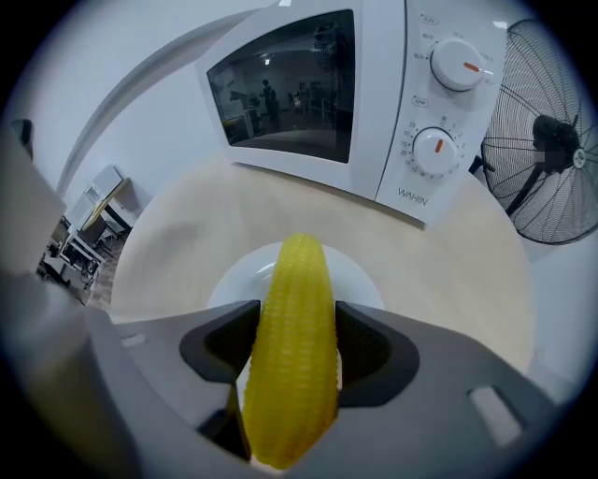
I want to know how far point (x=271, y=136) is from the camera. Roughly 0.202 m from the viewpoint.
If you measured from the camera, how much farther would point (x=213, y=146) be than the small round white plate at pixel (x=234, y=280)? Around 0.331 m, I think.
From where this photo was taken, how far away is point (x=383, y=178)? Depth: 0.141 m.
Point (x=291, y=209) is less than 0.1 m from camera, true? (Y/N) N
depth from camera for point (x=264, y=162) Close to 0.252 m.
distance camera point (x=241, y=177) 0.280 m or so.
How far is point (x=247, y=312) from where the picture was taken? Close to 0.072 m.
